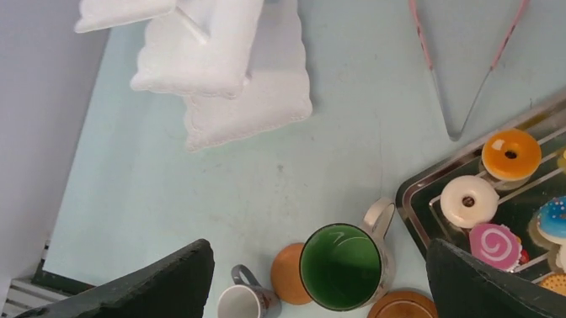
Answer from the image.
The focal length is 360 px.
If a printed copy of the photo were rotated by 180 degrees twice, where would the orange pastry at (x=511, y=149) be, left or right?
Right
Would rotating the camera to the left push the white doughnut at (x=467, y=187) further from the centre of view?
Yes
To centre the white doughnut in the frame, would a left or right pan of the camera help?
Right
